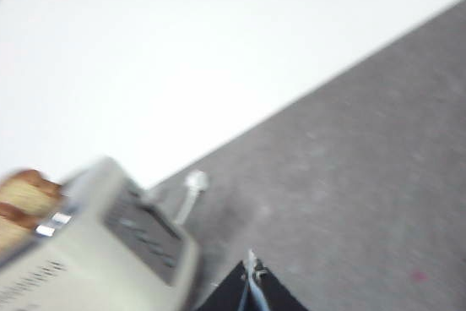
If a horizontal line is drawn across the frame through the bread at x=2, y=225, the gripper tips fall below it.
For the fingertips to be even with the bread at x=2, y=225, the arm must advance 24 centimetres.
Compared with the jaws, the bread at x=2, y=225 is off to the left.
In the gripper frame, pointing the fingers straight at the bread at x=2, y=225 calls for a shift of 25 centimetres to the left and 10 centimetres down.
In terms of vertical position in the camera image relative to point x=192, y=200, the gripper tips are further down.
